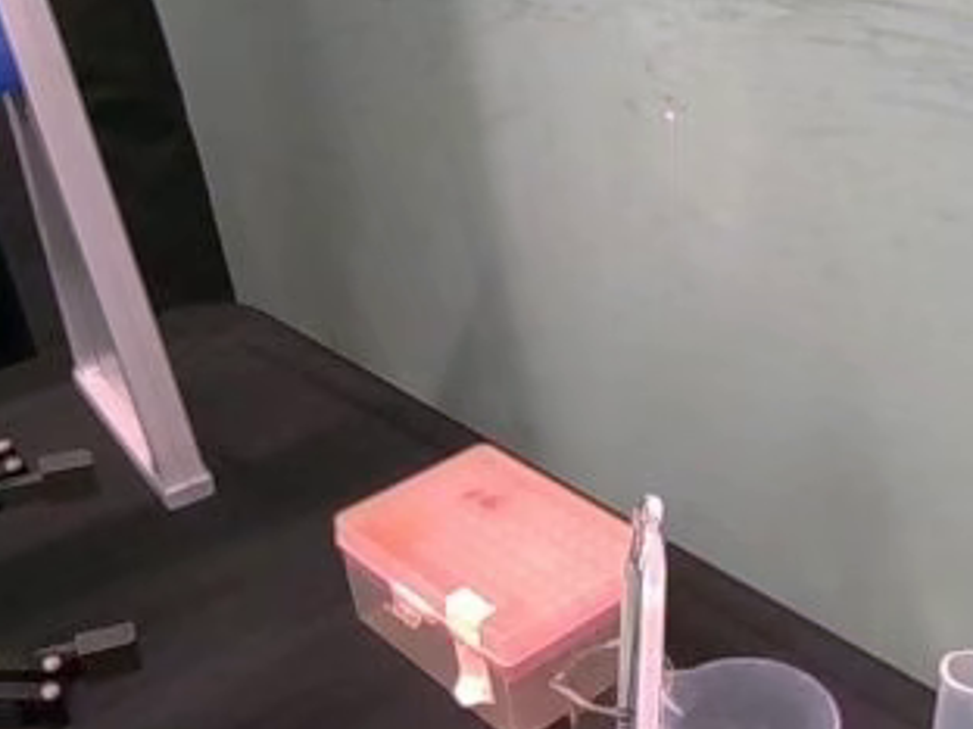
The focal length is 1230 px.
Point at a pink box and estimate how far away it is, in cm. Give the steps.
Position in the image: (478, 565)
Edges: (416, 660), (554, 480)
Apparent span = √((554 - 416)² + (660 - 480)²) = 227 px
Physical span ≈ 9.4 cm
Distance from the camera = focal length × physical span / apparent span = 1230 × 9.4 / 227 = 50.9 cm
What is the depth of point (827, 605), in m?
0.925
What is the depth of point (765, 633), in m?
0.516
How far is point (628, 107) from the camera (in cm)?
85.8
